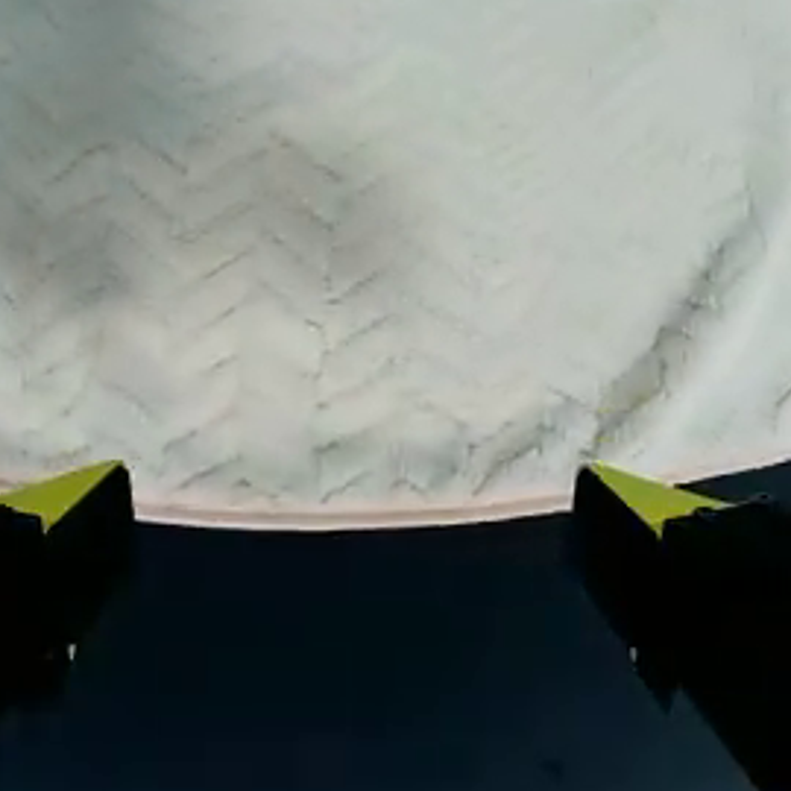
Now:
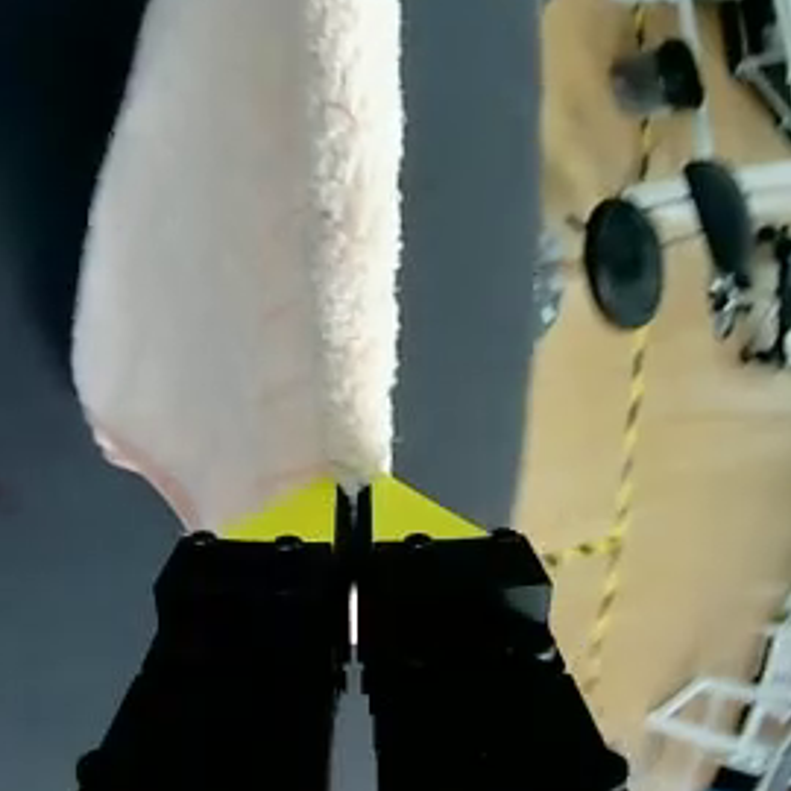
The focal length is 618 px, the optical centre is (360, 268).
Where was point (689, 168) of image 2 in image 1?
out of view
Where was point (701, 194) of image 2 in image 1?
out of view
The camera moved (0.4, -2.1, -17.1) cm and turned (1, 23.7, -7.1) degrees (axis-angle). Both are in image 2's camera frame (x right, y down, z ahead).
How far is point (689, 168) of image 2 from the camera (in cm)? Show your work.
Same point in image 1: out of view, so can't triangulate
Depth ≈ 117.8 cm
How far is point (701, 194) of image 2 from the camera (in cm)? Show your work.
Same point in image 1: out of view, so can't triangulate
Depth ≈ 118.5 cm
